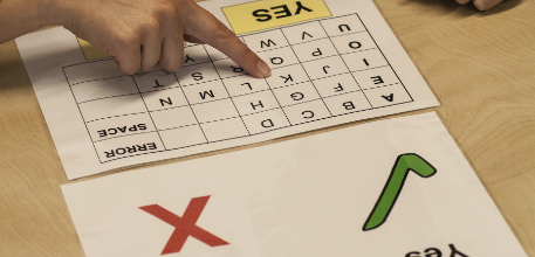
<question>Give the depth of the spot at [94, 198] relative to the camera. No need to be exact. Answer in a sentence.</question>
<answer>That's 56 cm.</answer>
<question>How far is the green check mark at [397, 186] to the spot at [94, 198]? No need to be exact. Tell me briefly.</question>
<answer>Straight line: 21 cm.</answer>
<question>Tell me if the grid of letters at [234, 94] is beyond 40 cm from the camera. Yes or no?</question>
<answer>yes</answer>
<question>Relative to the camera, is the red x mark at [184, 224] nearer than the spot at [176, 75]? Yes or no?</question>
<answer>yes</answer>
